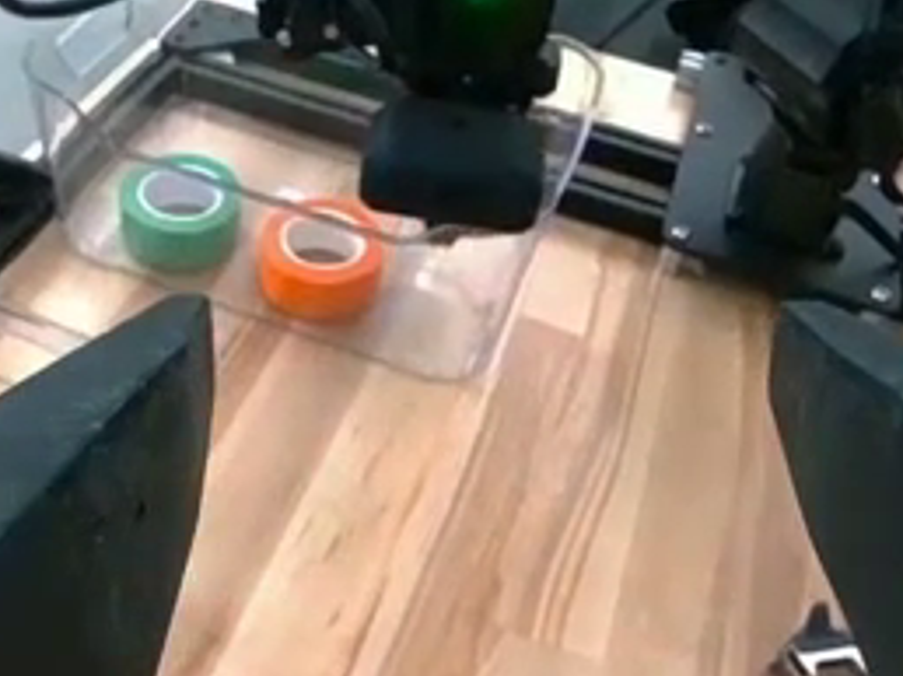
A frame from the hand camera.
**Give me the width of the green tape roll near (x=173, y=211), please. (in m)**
0.059

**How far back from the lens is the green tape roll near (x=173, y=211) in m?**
0.592

